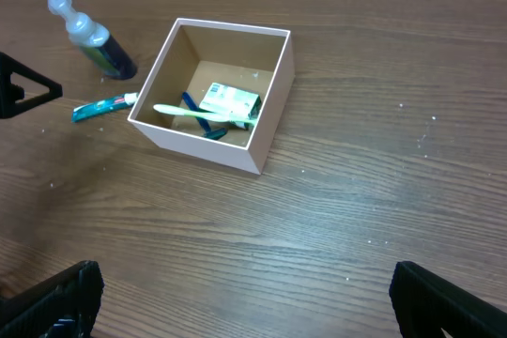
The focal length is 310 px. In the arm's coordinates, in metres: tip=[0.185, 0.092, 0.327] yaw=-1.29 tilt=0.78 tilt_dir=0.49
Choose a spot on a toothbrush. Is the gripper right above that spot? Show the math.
Toothbrush: pixel (163, 108)
Where the gripper would land: (292, 275)
Offset right in the picture: about -0.183 m
Offset up in the picture: about 0.243 m
Picture right, in the arm's axes = (cos(yaw), sin(yaw)) = (cos(-1.29), sin(-1.29)) = (0.277, -0.961)
Picture up, in the arm's axes = (-sin(yaw), cos(yaw)) = (0.961, 0.277)
Move = offset right * picture right + offset up * picture up = -0.183 * (0.277, -0.961) + 0.243 * (0.961, 0.277) = (0.183, 0.243) m
Target = tip + move = (0.185, 0.092) + (0.183, 0.243) = (0.368, 0.335) m
Distance to move = sqrt(0.183^2 + 0.243^2) = 0.304 m
Lined up (within 0.02 m)? 0.304 >= 0.02, so no
